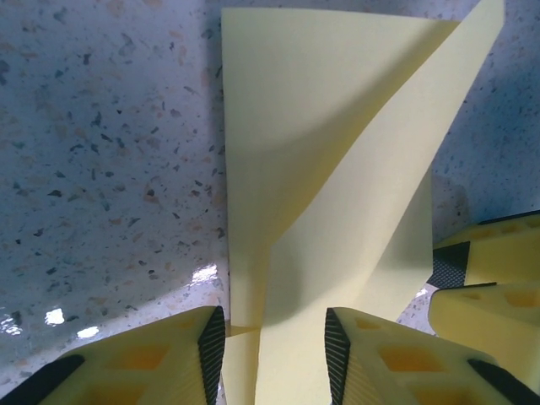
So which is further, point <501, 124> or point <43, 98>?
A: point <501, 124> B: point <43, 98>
A
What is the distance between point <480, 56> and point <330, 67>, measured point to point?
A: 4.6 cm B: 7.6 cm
A
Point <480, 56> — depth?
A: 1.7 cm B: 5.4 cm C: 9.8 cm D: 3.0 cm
C
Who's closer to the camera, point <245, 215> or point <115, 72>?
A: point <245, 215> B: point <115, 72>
B
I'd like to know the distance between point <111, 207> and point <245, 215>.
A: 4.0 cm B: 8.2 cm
A
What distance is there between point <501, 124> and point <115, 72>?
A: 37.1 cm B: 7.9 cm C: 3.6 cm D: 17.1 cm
D
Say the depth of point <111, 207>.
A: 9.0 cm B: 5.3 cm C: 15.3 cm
A
